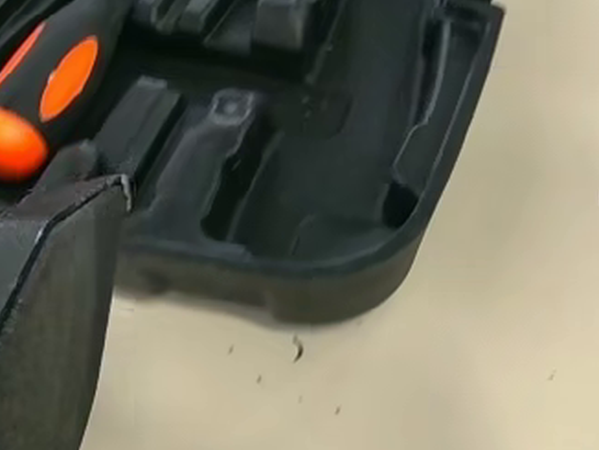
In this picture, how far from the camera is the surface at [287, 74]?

Estimated at 0.218 m.

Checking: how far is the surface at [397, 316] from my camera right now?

It's about 0.186 m away.

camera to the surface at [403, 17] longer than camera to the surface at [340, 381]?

yep

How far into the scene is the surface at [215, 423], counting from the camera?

About 0.173 m from the camera.

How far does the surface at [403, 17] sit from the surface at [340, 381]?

Somewhere around 0.122 m.

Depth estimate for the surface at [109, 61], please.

It's 0.215 m away.

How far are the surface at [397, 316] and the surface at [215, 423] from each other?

Somewhere around 0.051 m.

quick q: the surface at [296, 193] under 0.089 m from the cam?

nope

